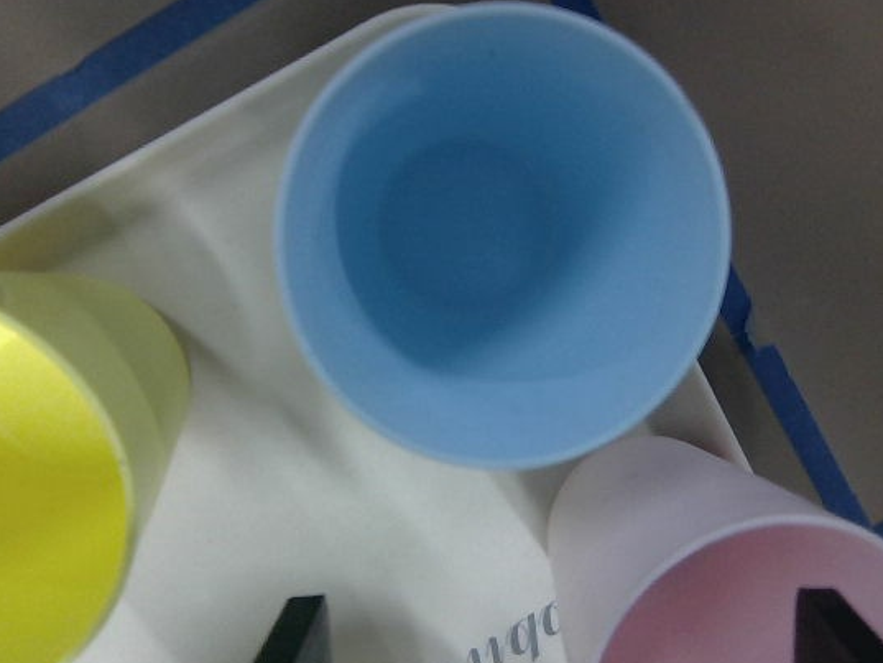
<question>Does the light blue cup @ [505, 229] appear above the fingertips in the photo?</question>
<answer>Yes</answer>
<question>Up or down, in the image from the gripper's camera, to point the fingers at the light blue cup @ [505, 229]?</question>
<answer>Up</answer>
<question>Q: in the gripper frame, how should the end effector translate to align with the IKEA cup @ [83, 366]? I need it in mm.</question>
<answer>80 mm left and 56 mm up</answer>
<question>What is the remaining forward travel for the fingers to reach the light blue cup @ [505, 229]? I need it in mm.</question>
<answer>Around 48 mm</answer>
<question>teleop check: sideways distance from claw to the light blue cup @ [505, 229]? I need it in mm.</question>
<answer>10 mm left</answer>
